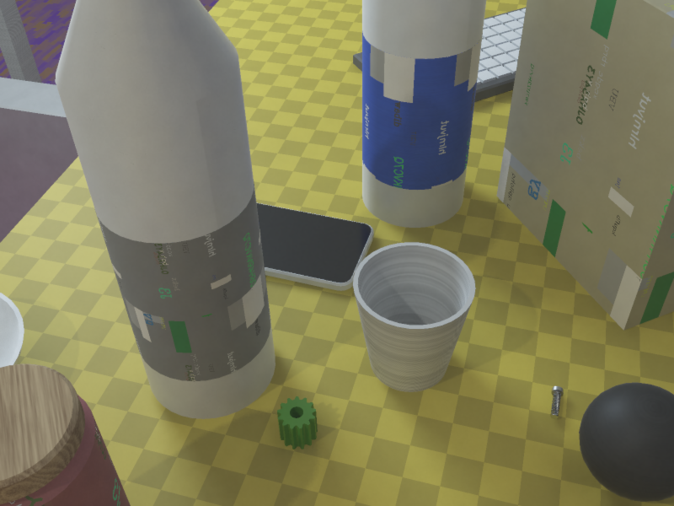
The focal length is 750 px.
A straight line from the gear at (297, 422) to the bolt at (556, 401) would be 169 millimeters long.
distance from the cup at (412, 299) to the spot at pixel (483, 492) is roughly 137 millimeters
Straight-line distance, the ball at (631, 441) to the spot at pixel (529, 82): 276 millimeters.
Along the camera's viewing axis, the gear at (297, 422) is 462 millimeters out.
